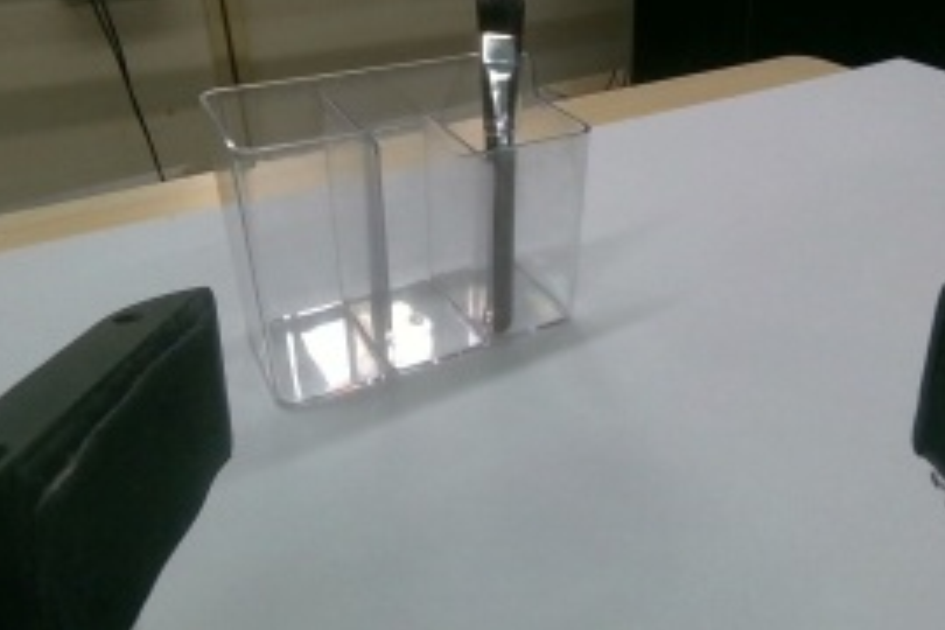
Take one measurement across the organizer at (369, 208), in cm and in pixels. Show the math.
Actual size ≈ 11.3 cm
Opposite edges: (386, 69), (439, 358)
Size in the image = √((439 - 386)² + (358 - 69)²) = 294 px
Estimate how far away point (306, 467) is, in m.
0.251
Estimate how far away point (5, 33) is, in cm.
120.9
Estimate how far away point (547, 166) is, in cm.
27.6
